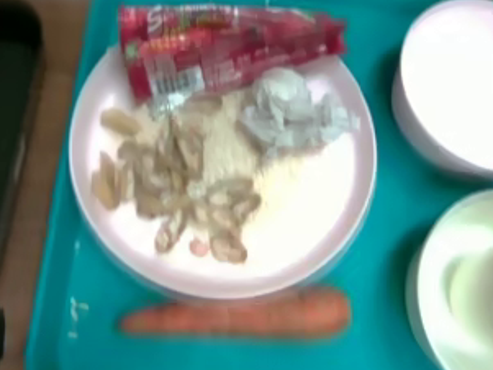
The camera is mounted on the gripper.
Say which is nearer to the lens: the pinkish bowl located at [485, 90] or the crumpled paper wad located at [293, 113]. The crumpled paper wad
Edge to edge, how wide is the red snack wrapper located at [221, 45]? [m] 0.052 m
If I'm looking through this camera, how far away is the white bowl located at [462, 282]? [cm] 30.3 cm
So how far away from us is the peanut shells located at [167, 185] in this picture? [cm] 30.6 cm
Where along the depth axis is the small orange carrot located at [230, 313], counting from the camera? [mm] 291 mm
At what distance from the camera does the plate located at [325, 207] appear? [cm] 33.3 cm
